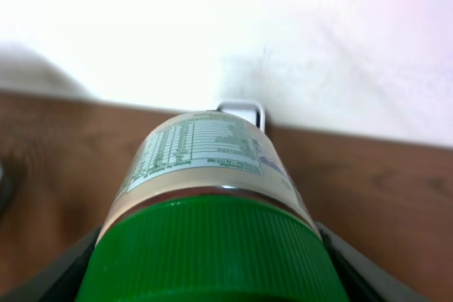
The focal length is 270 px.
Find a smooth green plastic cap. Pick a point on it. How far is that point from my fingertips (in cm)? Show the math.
Where the fingertips would meet: pixel (204, 249), depth ≈ 9.5 cm
Smooth green plastic cap: pixel (208, 247), depth ≈ 5.3 cm
Forward = object depth − fingertip depth = 5.3 − 9.5 = -4.2 cm
Right of the fingertips ≈ 0.1 cm
Down from the fingertips ≈ -1.6 cm
Distance = √(forward² + right² + down²) = √((-4.2)² + 0.1² + (-1.6)²) = 4.5 cm
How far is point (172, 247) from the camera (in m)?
0.054
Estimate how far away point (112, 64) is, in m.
0.495
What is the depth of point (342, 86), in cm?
42.5
